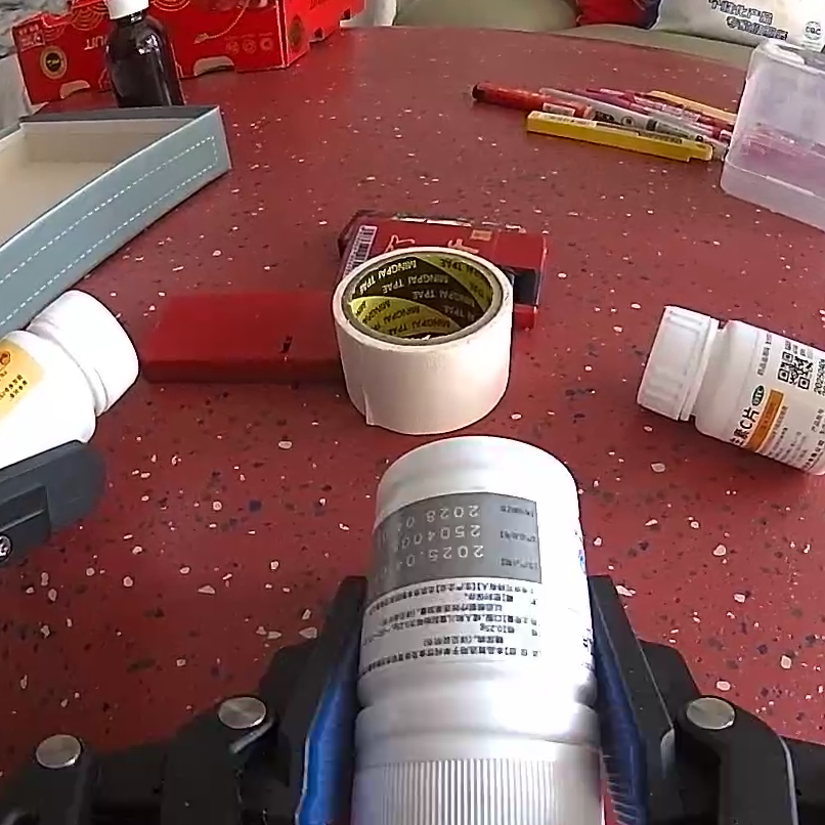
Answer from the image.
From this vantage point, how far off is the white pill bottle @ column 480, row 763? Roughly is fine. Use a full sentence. The white pill bottle @ column 480, row 763 is at a depth of 7 centimetres.
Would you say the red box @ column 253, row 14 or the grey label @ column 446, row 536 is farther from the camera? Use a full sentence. Comparing the red box @ column 253, row 14 with the grey label @ column 446, row 536, the object at greater depth is the red box.
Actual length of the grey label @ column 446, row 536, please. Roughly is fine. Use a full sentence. The estimate for the length of the grey label @ column 446, row 536 is 3 centimetres.
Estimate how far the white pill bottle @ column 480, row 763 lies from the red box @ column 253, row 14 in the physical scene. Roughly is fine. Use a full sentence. The real-world distance between the red box @ column 253, row 14 and the white pill bottle @ column 480, row 763 is approximately 52 centimetres.
